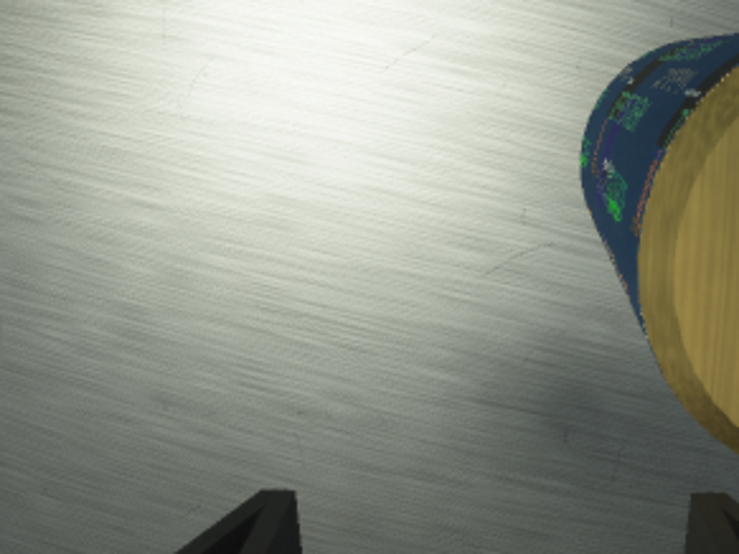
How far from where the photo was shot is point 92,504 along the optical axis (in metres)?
0.28

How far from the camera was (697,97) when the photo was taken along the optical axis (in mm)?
107

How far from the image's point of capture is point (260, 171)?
238 mm

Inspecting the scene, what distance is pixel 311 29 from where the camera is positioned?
22.7 centimetres

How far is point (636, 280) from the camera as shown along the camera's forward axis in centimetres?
11.4

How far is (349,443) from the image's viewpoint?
0.25 m

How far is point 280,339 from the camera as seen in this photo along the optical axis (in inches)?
9.81
